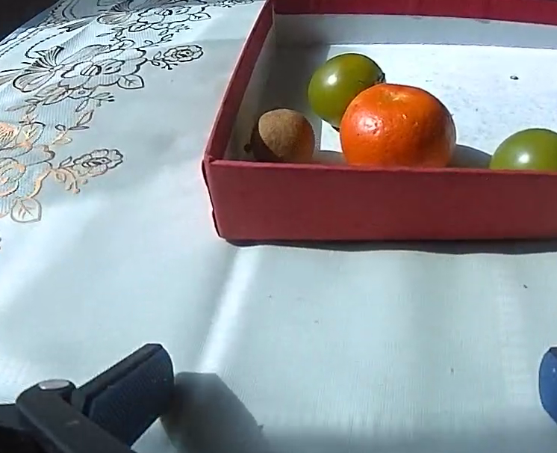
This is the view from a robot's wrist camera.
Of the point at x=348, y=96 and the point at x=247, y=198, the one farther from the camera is the point at x=348, y=96.
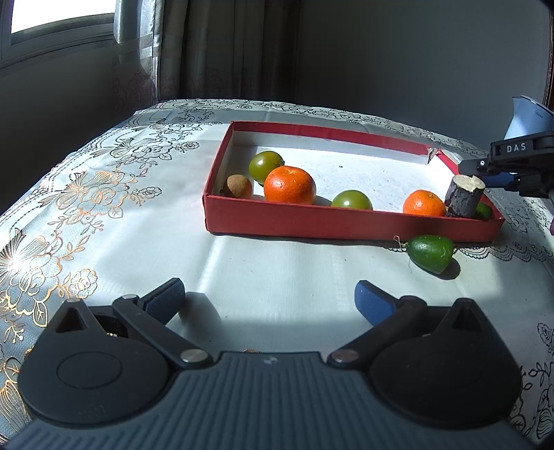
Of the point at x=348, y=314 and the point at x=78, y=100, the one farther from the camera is the point at x=78, y=100.
